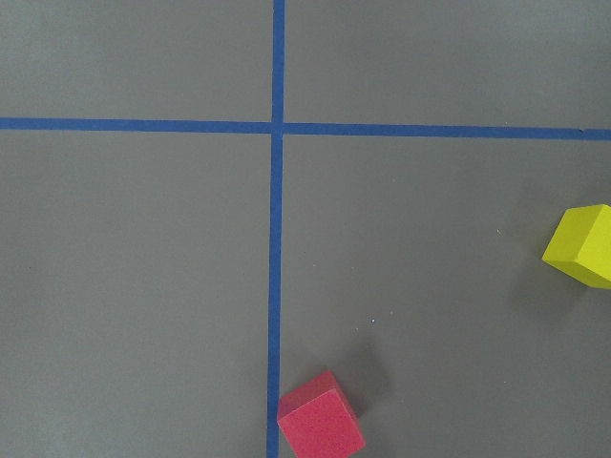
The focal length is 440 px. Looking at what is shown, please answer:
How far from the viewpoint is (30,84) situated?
1.239 feet

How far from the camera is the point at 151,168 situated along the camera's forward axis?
378mm

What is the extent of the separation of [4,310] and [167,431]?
0.171 meters

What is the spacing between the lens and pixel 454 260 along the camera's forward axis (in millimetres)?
381

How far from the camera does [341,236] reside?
380 millimetres

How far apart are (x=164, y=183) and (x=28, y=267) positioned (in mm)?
134

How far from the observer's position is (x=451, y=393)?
0.378 metres

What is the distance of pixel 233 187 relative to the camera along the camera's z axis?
379 millimetres

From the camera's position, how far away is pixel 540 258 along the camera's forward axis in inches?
15.09

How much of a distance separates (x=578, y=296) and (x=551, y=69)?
7.88 inches

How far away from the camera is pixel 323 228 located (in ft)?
1.245

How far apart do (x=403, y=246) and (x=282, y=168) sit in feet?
0.407

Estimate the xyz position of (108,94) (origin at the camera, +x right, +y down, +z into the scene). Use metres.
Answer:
(-0.169, -0.117, 0.379)

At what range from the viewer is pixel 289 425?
0.324 m

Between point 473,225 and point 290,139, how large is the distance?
0.174m

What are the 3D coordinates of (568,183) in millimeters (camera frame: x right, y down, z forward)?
(229, -41, 386)

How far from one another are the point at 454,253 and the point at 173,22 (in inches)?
12.37

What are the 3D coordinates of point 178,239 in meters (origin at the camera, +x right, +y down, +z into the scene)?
(-0.108, 0.007, 0.376)
